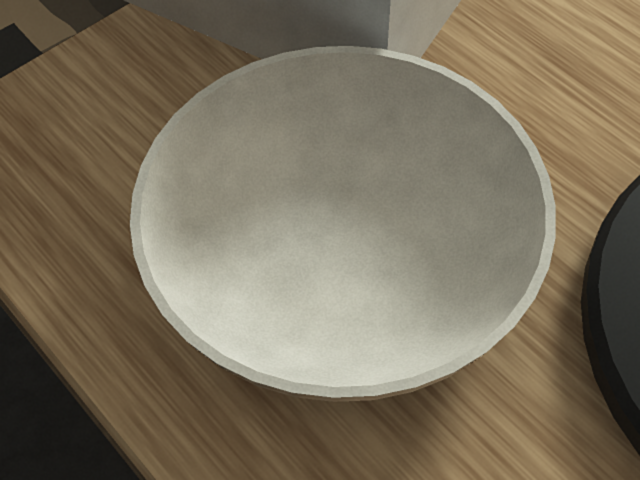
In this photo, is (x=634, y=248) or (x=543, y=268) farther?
(x=634, y=248)

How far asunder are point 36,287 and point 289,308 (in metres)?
0.084

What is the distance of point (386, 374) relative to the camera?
0.267m

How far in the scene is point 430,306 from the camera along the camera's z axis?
28.9cm

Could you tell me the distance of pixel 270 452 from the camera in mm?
269

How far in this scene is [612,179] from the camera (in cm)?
32.0

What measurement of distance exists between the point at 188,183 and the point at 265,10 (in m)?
0.074

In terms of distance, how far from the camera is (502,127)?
293 millimetres

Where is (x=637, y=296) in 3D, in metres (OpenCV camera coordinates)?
(0.096, 0.017, 0.279)

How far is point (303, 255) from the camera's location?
301 millimetres

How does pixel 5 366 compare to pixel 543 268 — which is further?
pixel 5 366

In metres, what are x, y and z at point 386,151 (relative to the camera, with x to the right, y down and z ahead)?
(0.023, -0.031, 0.318)

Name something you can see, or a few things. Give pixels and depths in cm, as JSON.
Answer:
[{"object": "bowl", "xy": [343, 223], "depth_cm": 30.7}]

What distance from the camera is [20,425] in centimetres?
92.5

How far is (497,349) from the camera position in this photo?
0.937 feet

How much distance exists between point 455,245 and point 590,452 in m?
0.076

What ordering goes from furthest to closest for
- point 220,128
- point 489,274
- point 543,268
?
point 220,128, point 489,274, point 543,268

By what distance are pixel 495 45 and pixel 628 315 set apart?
12.9cm
